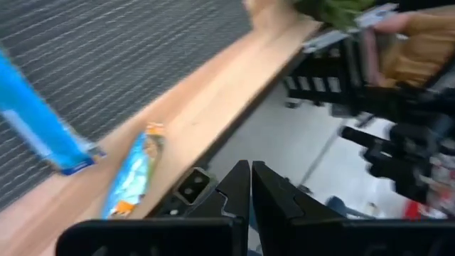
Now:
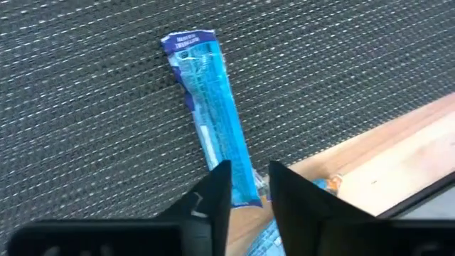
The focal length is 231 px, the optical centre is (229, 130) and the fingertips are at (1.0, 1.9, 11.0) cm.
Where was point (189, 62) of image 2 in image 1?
out of view
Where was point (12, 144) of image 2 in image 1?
out of view
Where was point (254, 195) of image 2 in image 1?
[84, 154]
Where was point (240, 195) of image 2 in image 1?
[69, 158]
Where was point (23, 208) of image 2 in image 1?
out of view
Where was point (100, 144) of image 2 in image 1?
out of view
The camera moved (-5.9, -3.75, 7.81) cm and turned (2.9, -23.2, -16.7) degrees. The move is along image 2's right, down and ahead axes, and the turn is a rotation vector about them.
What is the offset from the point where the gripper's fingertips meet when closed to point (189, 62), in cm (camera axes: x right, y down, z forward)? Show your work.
Same point in image 1: out of view, so can't triangulate
Estimated depth ≈ 13.1 cm
Right of the camera = (x - centre x) · depth / focal length = (189 - 229) · 13.1 / 231 = -2.3 cm
Down from the camera = (y - centre y) · depth / focal length = (62 - 130) · 13.1 / 231 = -3.9 cm
From the fingertips = (right, down, depth) - fingertips = (-2.3, -3.9, 13.1) - (1.0, 1.9, 11.0) = (-3.3, -5.8, 2.1) cm
Is that point where the fingertips would close? no
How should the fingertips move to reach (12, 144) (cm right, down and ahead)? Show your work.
Same point in image 1: out of view, so can't triangulate
Estimated depth ≈ 13.7 cm
Right of the camera = (x - centre x) · depth / focal length = (12 - 229) · 13.7 / 231 = -12.9 cm
Down from the camera = (y - centre y) · depth / focal length = (144 - 130) · 13.7 / 231 = 0.8 cm
From the fingertips = (right, down, depth) - fingertips = (-12.9, 0.8, 13.7) - (1.0, 1.9, 11.0) = (-13.9, -1.1, 2.7) cm
Is that point where the fingertips would close? no
